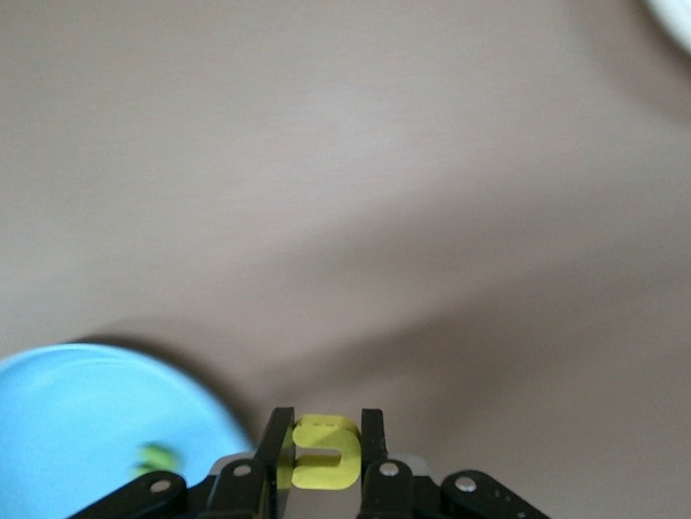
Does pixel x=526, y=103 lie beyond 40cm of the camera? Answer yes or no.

No

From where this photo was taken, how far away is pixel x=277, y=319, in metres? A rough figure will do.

Its depth is about 0.27m.

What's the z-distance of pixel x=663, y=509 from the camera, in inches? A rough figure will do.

Roughly 10in.

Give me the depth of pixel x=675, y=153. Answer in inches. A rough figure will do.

It's about 9in away.

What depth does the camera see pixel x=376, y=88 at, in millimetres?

Pixel x=376, y=88 sits about 242mm away.

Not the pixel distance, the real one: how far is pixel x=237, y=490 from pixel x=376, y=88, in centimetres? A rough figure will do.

They're about 20cm apart.

